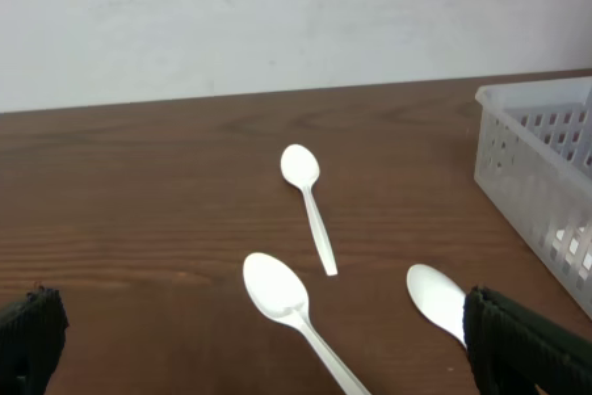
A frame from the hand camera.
* **gripper tip distance to the white plastic spoon at (437, 297):** 0.235 meters.
* **the basket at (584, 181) side relative to gripper (left/right):** Right.
